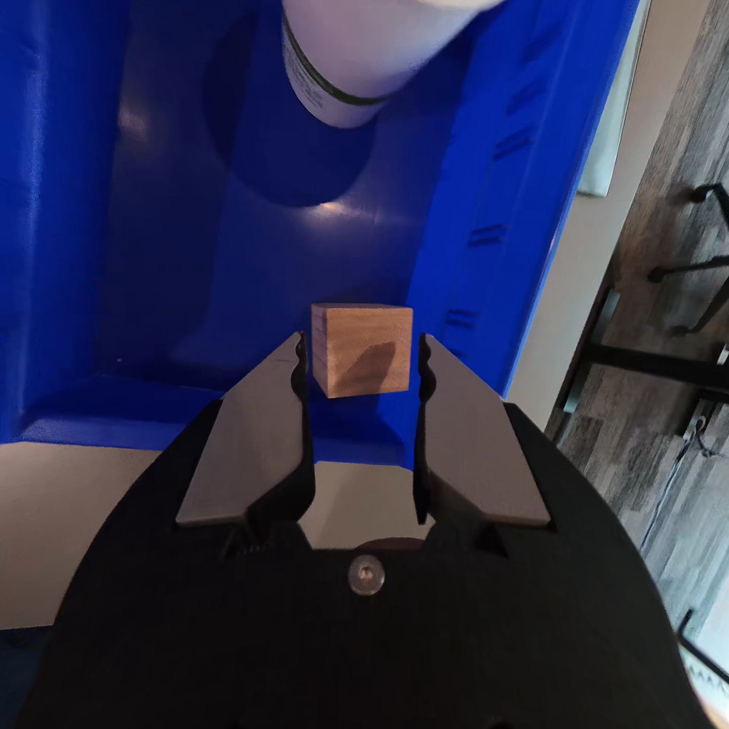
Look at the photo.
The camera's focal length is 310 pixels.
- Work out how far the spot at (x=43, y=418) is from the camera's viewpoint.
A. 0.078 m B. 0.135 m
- B.
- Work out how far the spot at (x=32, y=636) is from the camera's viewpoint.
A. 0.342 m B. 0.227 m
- A.
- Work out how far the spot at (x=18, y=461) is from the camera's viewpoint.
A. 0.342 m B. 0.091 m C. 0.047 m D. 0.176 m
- D.
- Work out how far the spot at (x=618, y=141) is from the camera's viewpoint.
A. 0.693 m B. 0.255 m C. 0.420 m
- B.
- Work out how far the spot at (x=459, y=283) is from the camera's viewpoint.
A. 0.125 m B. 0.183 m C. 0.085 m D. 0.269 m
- B.
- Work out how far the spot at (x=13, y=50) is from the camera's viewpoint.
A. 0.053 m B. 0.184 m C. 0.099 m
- C.
